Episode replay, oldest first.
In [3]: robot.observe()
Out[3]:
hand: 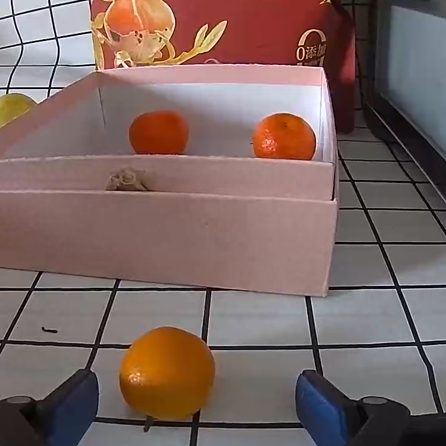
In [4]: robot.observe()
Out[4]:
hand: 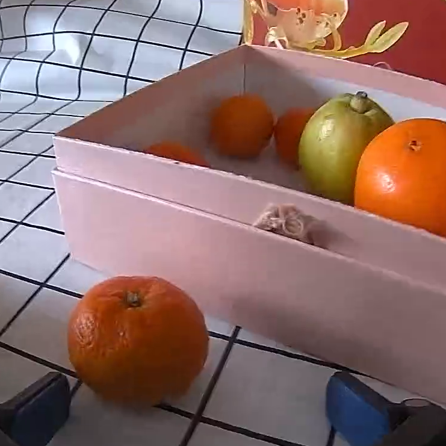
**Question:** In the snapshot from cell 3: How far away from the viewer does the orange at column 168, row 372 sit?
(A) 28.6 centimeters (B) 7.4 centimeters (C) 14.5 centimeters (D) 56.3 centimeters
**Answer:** C

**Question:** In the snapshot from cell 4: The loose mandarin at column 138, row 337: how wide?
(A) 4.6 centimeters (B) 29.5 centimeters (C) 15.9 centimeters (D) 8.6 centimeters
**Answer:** A

